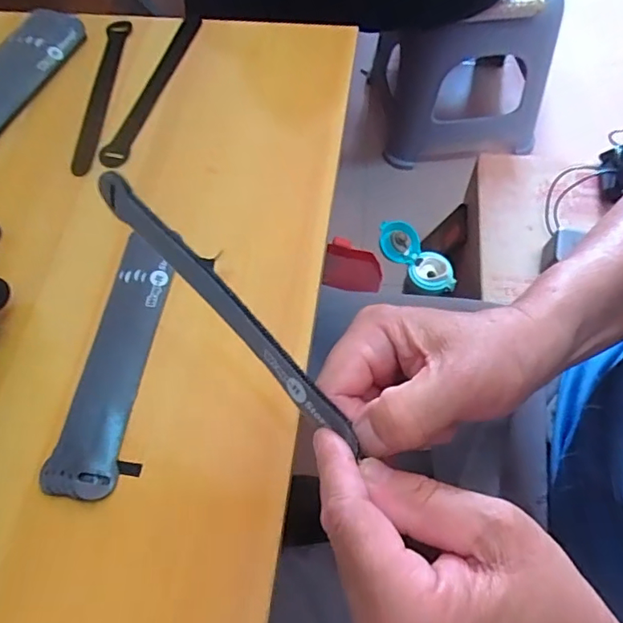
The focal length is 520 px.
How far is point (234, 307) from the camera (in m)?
0.252
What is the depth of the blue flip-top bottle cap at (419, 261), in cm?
72.2
